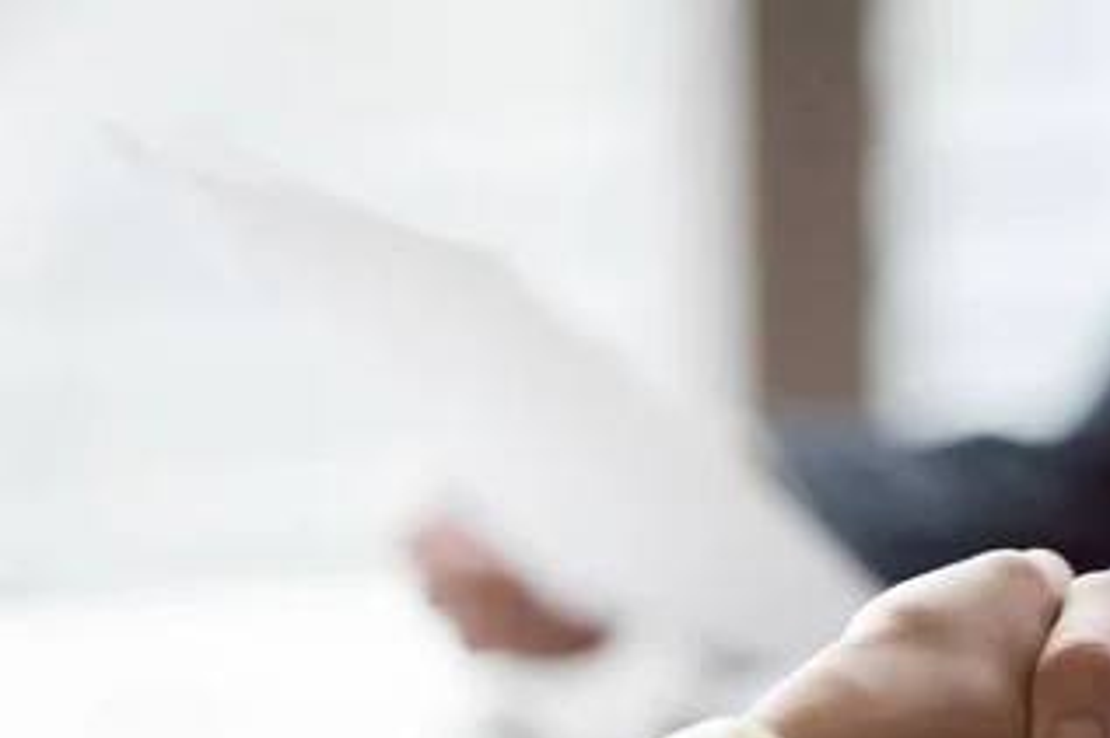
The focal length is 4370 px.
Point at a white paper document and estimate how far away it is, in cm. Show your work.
Position in the image: (547, 428)
Edge pixels: (120, 134), (821, 645)
Size in the image = √((821 - 120)² + (645 - 134)²) = 867 px
True size ≈ 26.7 cm
Distance from the camera = focal length × true size / size in the image = 4370 × 26.7 / 867 = 134.6 cm
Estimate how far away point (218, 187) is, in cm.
131.7
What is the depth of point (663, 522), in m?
1.359
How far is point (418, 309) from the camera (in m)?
1.314
